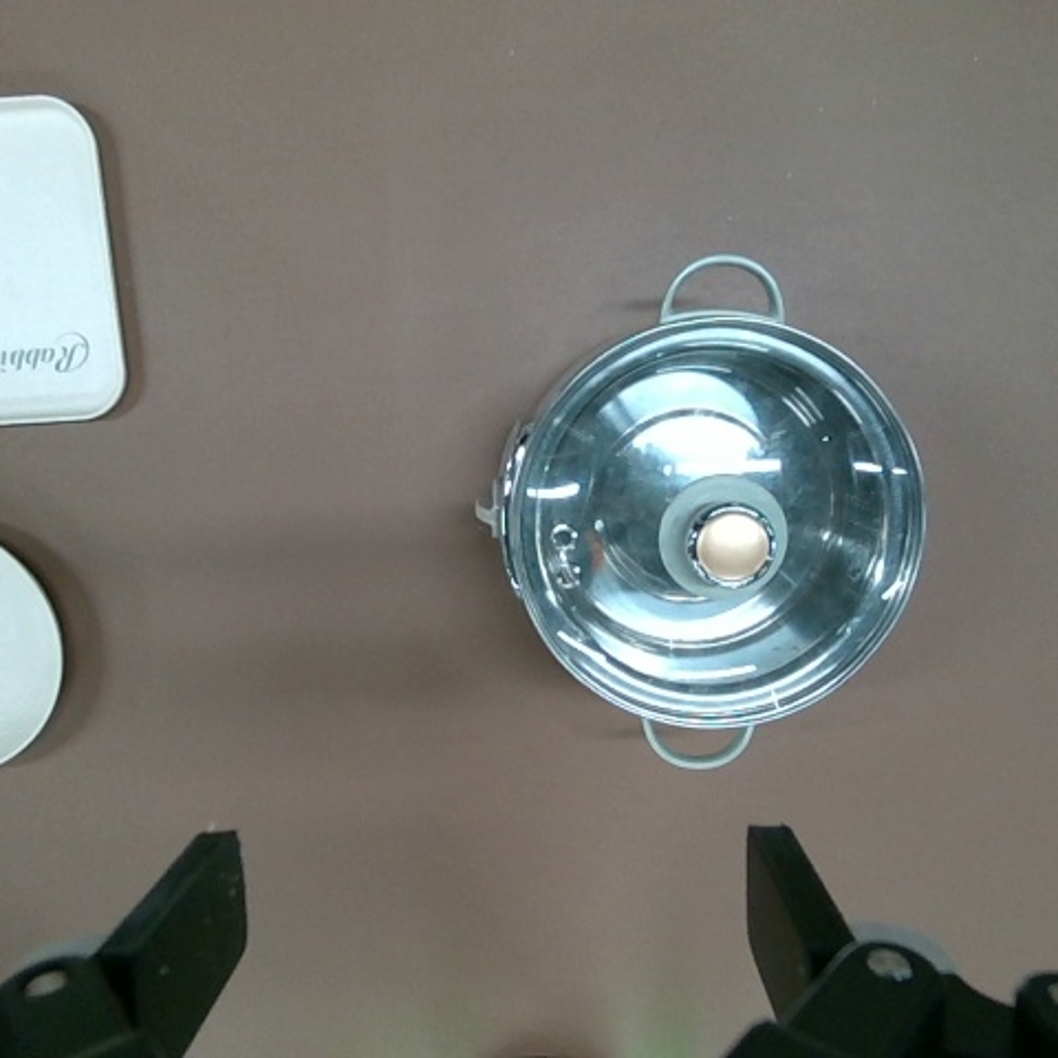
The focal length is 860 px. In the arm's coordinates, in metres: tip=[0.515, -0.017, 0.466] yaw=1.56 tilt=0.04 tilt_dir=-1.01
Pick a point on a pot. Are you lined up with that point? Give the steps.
Pot: at (706, 508)
Going straight down, the gripper lands at: (551, 543)
Error right in the picture: about 0.086 m
Error up in the picture: about 0.030 m
Picture right, in the arm's axes = (cos(yaw), sin(yaw)) = (cos(1.56), sin(1.56)) = (0.011, 1.000)
Picture up, in the arm's axes = (-sin(yaw), cos(yaw)) = (-1.000, 0.011)
Move = error right * picture right + error up * picture up = 0.086 * (0.011, 1.000) + 0.030 * (-1.000, 0.011) = (-0.029, 0.086) m
Target = tip + move = (0.515, -0.017) + (-0.029, 0.086) = (0.486, 0.069) m
Distance to move = sqrt((-0.029)^2 + 0.086^2) = 0.091 m
Lined up (within 0.02 m)? 0.091 >= 0.02, so no
